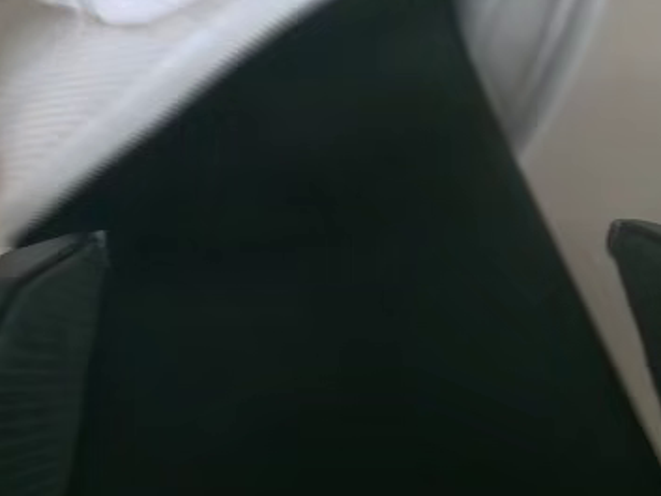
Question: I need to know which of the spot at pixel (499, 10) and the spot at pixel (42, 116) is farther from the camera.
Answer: The spot at pixel (499, 10), it's more distant.

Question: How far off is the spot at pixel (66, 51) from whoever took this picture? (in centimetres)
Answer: The camera is 10.3cm from the spot at pixel (66, 51).

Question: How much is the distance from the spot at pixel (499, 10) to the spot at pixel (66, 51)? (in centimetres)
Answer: approx 7.3cm

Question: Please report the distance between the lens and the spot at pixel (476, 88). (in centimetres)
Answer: I'd say 10.9cm.

